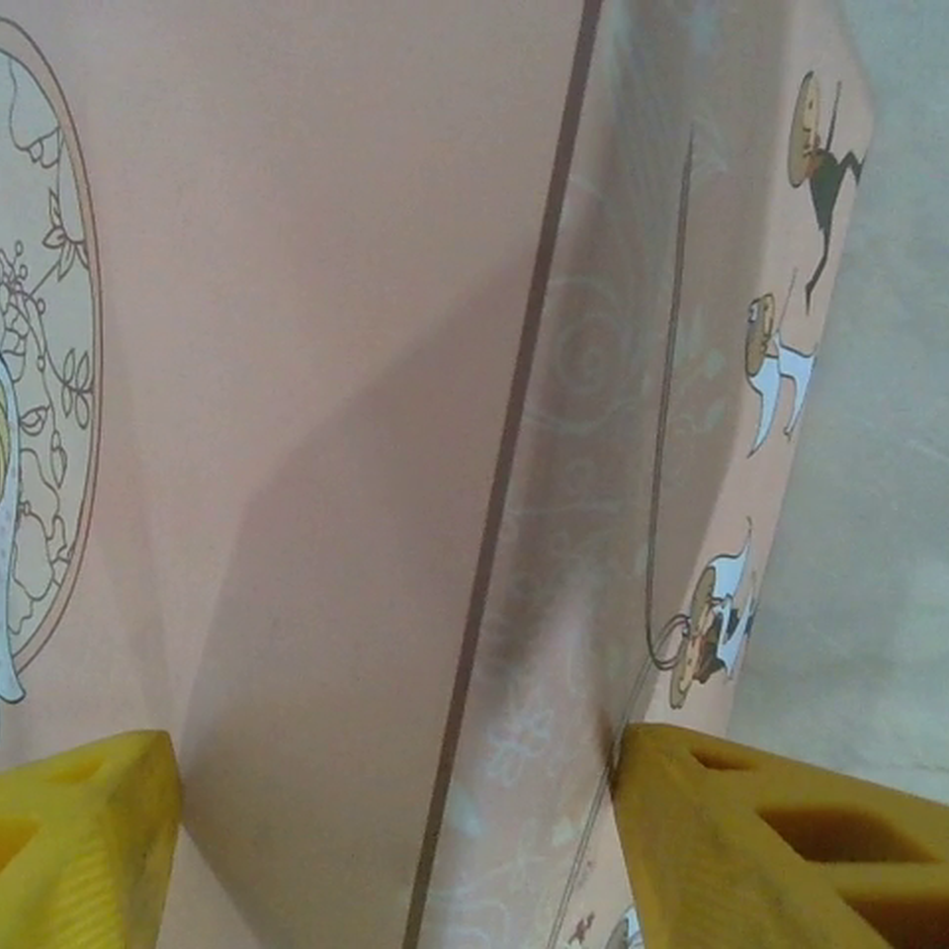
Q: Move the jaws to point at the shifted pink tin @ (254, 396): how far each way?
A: Shift it 1.6 cm left and 4.2 cm up.
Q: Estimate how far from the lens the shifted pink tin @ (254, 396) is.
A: Its depth is about 8.8 cm.
